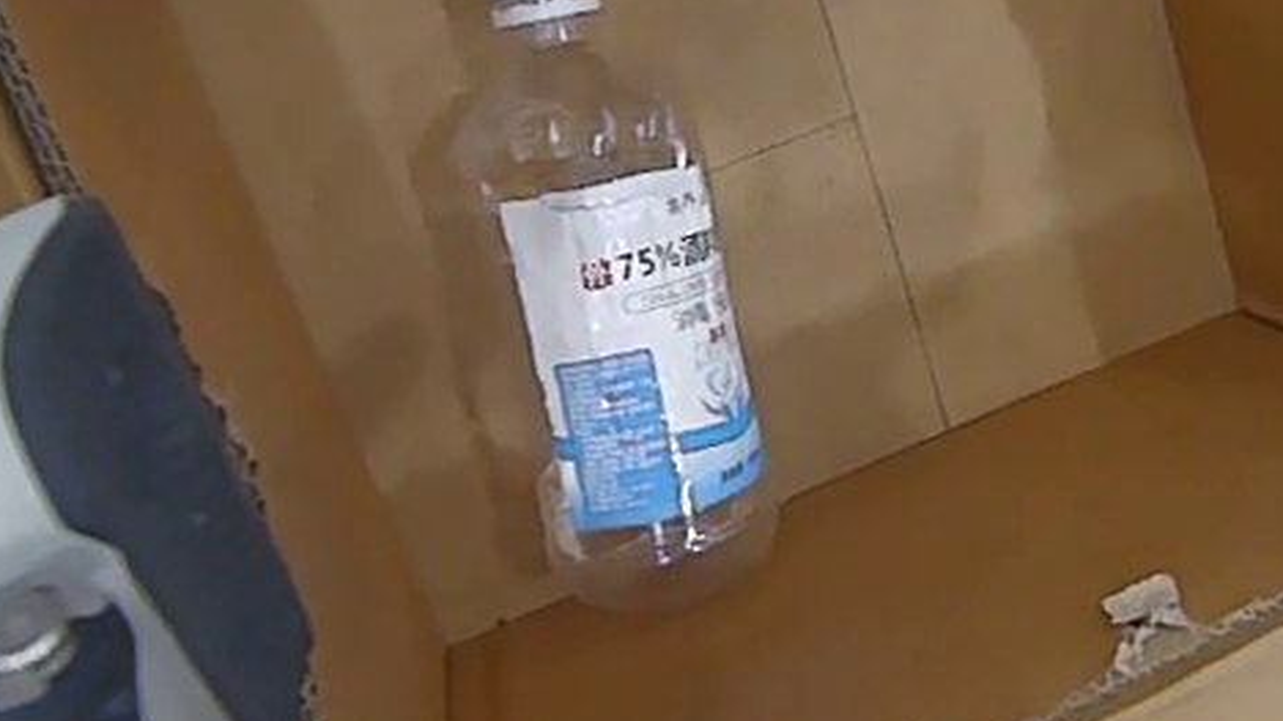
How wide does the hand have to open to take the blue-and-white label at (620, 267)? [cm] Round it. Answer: About 5 cm.
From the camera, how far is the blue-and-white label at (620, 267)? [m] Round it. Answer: Its depth is about 0.34 m.
